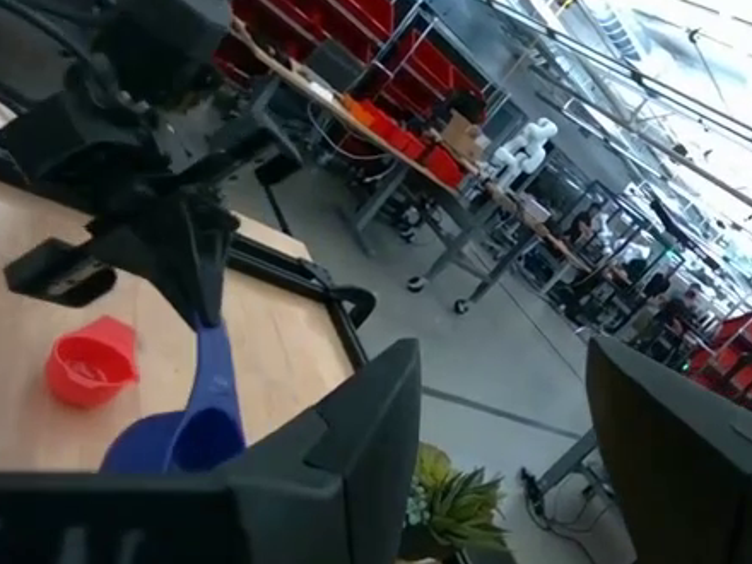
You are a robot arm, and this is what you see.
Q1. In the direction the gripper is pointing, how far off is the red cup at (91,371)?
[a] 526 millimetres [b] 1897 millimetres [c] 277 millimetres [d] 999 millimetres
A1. [c]

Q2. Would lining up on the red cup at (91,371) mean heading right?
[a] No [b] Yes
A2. [a]

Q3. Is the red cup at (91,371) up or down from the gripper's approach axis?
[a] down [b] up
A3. [a]

